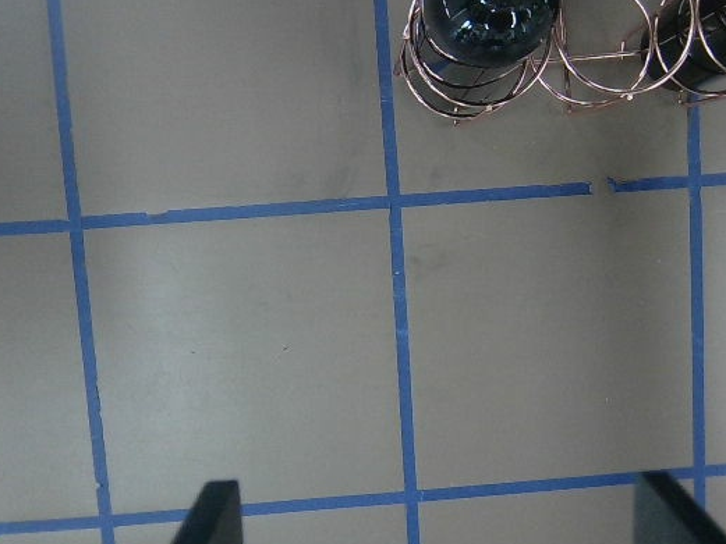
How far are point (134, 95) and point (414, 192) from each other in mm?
226

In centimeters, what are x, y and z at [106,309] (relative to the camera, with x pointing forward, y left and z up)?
(51.2, 20.0, -2.9)

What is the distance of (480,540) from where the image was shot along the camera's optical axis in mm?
537

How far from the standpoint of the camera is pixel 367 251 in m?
0.506

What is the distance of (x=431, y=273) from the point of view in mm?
509

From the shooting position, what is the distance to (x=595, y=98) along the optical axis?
49.1cm

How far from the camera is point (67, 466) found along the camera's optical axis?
20.81 inches

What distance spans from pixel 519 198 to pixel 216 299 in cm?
25.1

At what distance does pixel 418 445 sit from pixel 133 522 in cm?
23.9

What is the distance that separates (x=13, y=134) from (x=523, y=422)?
1.500ft

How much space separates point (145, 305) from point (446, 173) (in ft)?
0.843

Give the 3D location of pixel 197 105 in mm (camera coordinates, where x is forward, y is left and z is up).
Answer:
(492, 126, 128)

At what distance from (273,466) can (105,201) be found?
248 millimetres

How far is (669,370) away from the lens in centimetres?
51.8

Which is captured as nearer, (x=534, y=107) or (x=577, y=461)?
(x=534, y=107)

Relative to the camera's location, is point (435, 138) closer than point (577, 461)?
Yes

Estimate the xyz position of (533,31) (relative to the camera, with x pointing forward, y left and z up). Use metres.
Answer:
(0.321, -0.087, 0.123)

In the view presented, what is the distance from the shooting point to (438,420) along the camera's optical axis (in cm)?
52.4

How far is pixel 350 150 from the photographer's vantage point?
496 millimetres

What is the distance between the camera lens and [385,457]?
52.8 cm

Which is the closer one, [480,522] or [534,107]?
[534,107]
